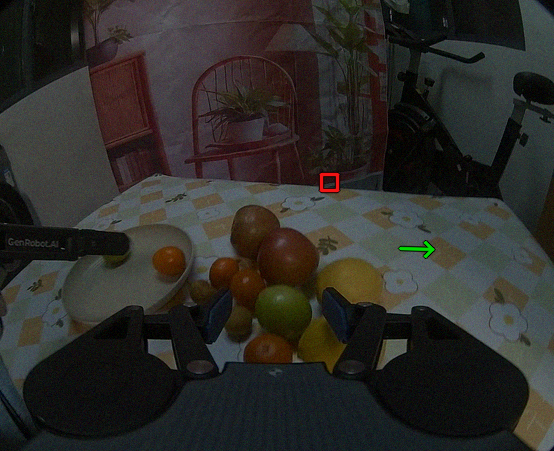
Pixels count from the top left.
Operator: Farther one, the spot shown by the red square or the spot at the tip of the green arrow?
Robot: The spot shown by the red square is further away.
